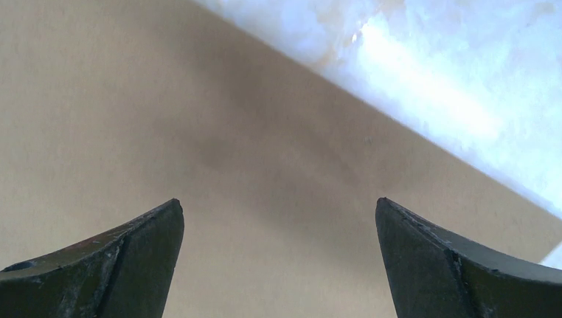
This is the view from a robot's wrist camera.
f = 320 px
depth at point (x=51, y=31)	7 inches
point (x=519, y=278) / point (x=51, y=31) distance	8 inches
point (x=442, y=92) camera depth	6 inches
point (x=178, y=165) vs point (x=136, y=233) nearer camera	point (x=136, y=233)
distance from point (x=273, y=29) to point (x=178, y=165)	3 inches
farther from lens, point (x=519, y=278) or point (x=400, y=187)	point (x=400, y=187)
